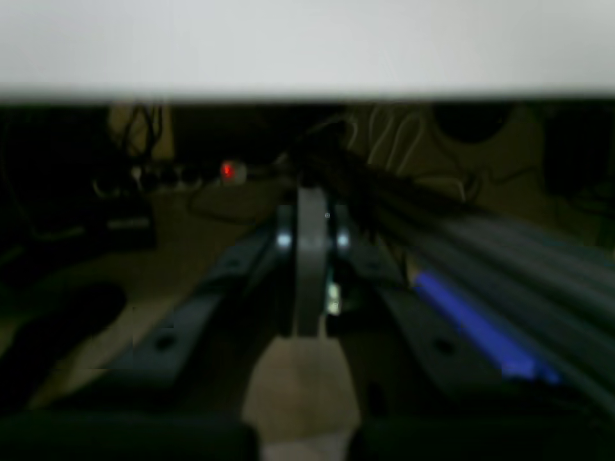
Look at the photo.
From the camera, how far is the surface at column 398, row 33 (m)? 0.093 meters
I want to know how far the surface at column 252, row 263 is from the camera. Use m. 0.088 meters
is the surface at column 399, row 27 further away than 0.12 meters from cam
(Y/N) N
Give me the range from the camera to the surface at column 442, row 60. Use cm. 9.7 centimeters
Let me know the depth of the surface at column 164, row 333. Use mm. 65 millimeters
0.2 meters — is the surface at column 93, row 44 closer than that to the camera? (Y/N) Y
